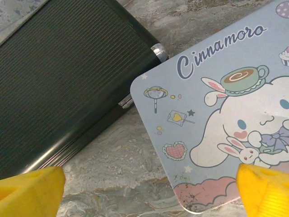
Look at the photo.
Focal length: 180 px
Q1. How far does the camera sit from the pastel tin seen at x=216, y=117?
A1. 14.4 cm

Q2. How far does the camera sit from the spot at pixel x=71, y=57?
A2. 21.8 cm

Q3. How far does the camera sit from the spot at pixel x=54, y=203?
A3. 8.5 cm

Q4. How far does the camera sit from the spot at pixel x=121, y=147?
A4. 24.1 cm

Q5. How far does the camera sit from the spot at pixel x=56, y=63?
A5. 22.3 cm

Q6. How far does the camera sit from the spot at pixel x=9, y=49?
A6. 25.6 cm

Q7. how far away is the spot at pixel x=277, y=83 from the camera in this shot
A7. 13.8 cm

